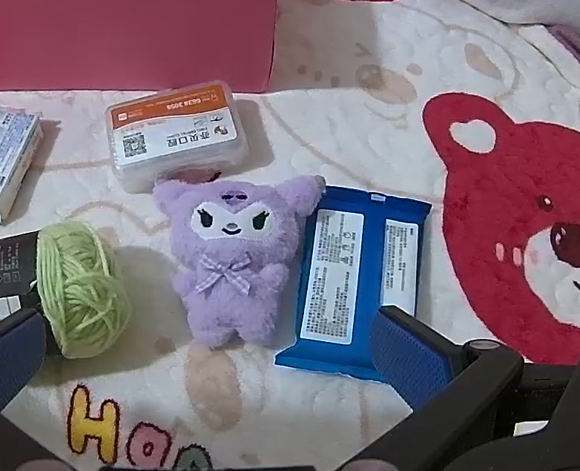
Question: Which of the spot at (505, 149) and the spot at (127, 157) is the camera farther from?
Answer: The spot at (505, 149).

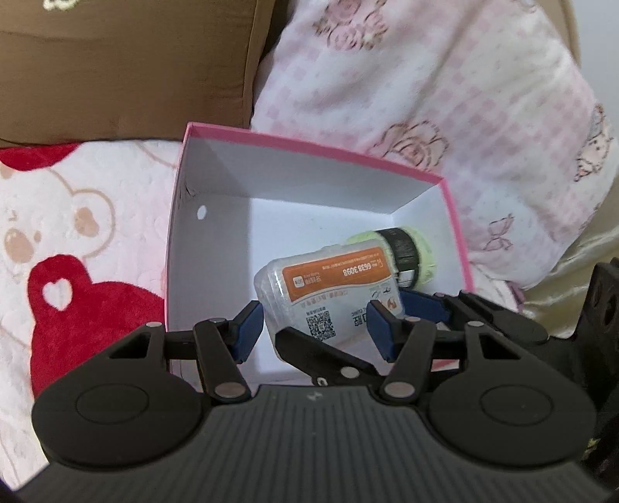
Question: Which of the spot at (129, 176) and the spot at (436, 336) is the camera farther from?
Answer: The spot at (129, 176).

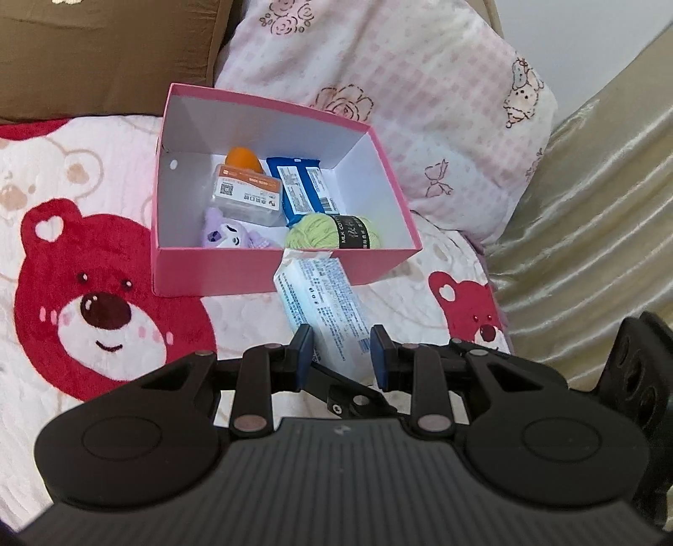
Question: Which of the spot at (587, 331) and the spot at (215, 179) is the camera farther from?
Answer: The spot at (587, 331).

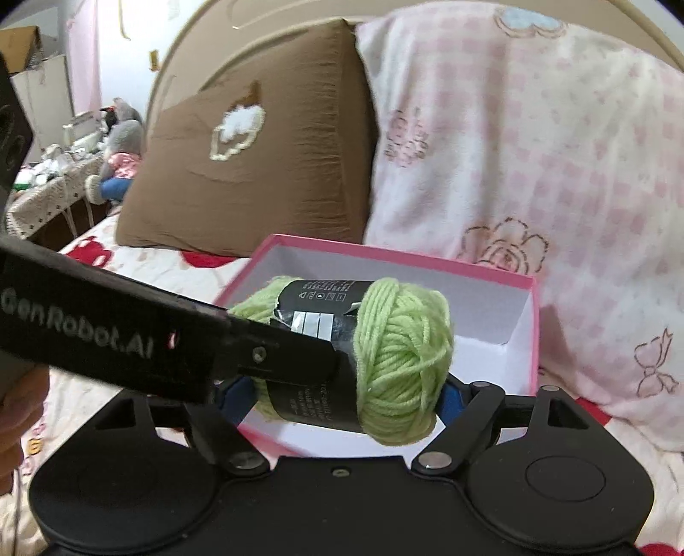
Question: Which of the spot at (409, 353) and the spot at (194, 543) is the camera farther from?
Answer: The spot at (409, 353).

